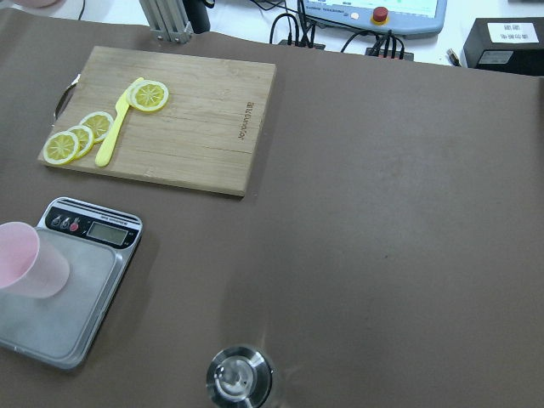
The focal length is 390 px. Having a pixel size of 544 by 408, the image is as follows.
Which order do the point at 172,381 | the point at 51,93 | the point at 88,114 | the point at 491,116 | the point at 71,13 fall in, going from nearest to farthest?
the point at 172,381, the point at 491,116, the point at 88,114, the point at 51,93, the point at 71,13

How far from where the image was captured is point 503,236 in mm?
513

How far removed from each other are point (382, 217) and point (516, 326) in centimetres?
20.2

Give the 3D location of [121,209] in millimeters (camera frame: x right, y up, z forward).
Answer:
(-221, -10, 572)

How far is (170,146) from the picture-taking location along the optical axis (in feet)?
1.944

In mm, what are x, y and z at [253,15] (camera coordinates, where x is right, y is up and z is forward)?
(-42, 409, 859)

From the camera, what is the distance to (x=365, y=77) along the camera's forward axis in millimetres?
640

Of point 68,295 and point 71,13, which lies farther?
point 71,13

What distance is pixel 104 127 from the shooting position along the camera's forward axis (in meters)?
0.611

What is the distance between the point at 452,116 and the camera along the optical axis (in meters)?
0.596

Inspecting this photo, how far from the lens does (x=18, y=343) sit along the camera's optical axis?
0.464 meters

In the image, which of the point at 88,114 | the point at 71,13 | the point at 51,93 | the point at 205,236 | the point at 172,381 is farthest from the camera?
the point at 71,13

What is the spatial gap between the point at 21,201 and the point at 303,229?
0.424 metres

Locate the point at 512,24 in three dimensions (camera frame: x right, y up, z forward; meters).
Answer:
(0.435, 0.325, 0.711)

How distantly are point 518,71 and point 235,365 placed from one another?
0.743 metres

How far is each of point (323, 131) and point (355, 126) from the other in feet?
0.164

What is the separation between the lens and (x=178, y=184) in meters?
0.571

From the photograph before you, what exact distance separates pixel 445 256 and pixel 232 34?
62.7 cm

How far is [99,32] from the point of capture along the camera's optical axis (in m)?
0.729

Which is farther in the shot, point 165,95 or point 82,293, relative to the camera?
point 165,95

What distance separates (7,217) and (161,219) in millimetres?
235

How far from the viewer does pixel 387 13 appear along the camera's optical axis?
0.768 m

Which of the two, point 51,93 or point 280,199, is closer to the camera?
point 280,199
